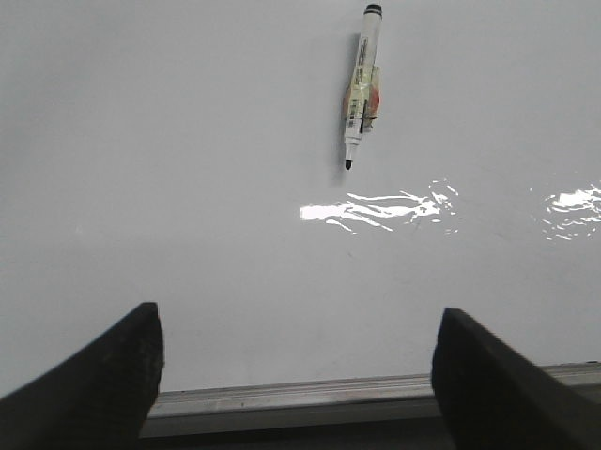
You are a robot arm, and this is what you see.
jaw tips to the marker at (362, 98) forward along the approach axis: 285 mm
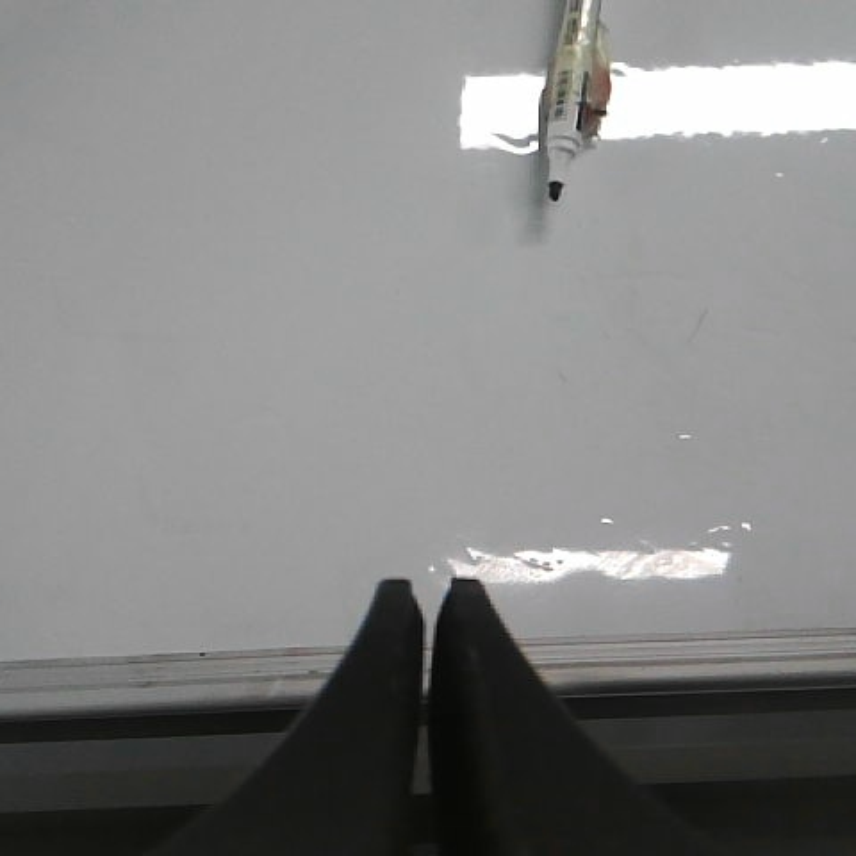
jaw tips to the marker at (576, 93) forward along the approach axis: 293 mm
